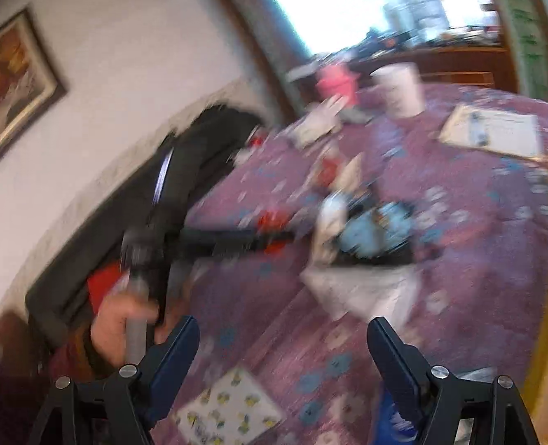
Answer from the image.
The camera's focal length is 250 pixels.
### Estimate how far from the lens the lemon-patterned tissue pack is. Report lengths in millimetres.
160 mm.

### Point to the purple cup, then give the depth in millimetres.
Purple cup not found.

